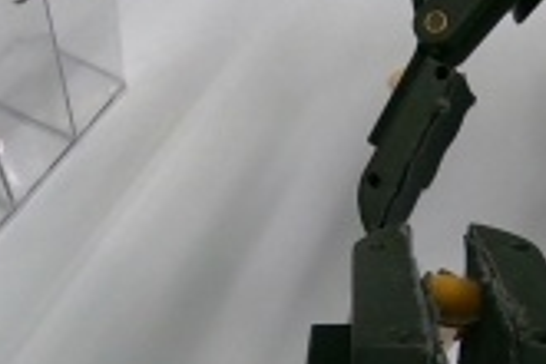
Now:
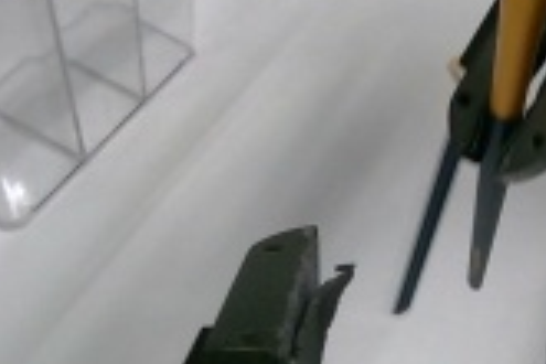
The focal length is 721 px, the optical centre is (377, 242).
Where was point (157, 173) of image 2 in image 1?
[93, 216]
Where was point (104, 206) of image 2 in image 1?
[39, 255]
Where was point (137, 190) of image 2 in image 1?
[73, 235]
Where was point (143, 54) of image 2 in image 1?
[69, 93]
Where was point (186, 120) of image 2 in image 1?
[121, 157]
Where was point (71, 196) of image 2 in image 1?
[3, 247]
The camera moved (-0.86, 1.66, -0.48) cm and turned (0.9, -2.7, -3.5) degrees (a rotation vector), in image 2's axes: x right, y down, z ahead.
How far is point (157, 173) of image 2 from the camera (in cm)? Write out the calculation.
In image 1: (93, 216)
Lens distortion: small
With the camera's turn undone = (93, 216) rotated by (-0.9, 2.7, 3.5) degrees = (133, 212)
Disparity in y = 212 − 173 = 39 px
Pixels from centre = 212 − 242 = -30 px
Depth = (focal length × move down − pixels from centre × move ahead) ÷ disparity = (721 × 1.66 − (-30) × (-0.48)) ÷ 39 = (1196.86 − 14.4) ÷ 39 = 1182.46 ÷ 39 = 30.3 cm
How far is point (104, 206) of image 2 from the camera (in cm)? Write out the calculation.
In image 1: (39, 255)
Lens distortion: small
With the camera's turn undone = (39, 255) rotated by (-0.9, 2.7, 3.5) degrees = (79, 247)
Disparity in y = 247 − 206 = 41 px
Pixels from centre = 247 − 242 = 5 px
Depth = (focal length × move down − pixels from centre × move ahead) ÷ disparity = (721 × 1.66 − 5 × (-0.48)) ÷ 41 = (1196.86 − (-2.4)) ÷ 41 = 1199.26 ÷ 41 = 29.3 cm
